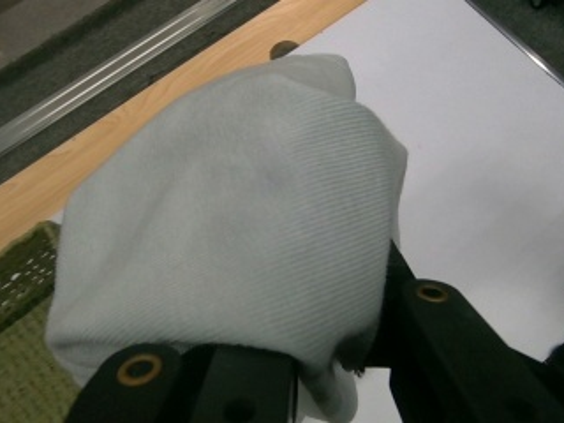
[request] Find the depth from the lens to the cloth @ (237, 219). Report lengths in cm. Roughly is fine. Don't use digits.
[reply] Seven centimetres
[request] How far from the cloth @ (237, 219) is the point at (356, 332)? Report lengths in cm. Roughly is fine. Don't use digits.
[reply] Three centimetres
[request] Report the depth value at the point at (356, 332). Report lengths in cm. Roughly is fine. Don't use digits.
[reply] Seven centimetres
